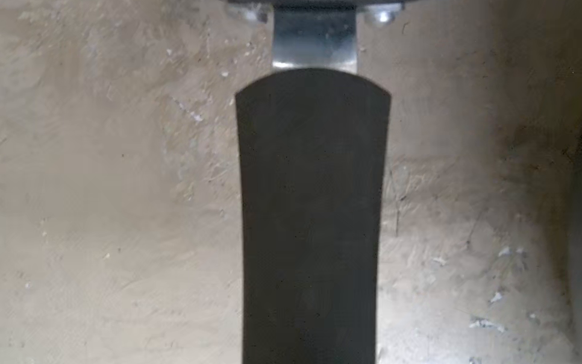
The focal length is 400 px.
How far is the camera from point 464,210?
18.3 cm

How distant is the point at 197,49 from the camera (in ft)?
0.635

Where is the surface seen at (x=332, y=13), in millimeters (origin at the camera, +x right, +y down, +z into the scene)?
(11, -38, 101)

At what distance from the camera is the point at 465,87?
185 mm

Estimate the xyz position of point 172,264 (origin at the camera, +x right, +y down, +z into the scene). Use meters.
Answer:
(-0.055, 0.036, 0.190)

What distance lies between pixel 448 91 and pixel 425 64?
0.052 ft

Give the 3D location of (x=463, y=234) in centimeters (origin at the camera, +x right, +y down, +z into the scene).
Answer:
(8.0, 2.3, 18.2)

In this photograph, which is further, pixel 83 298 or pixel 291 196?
pixel 83 298

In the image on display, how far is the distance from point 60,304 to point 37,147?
0.069 metres

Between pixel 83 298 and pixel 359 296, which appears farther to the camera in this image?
pixel 83 298

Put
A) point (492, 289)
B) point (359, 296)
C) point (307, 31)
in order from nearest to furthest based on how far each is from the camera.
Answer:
point (359, 296)
point (307, 31)
point (492, 289)

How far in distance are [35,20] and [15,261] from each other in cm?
10.6

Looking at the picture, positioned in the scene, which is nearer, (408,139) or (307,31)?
(307,31)

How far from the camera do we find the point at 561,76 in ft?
0.599

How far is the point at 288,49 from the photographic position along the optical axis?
10.3 cm

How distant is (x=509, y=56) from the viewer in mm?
185

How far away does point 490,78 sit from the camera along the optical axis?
0.185 m

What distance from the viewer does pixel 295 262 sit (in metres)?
0.081

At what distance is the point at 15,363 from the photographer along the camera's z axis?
0.193 m

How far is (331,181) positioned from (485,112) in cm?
13.3

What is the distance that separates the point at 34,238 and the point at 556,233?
0.798 feet

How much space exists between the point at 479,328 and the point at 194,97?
166mm

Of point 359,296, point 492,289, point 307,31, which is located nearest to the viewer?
point 359,296
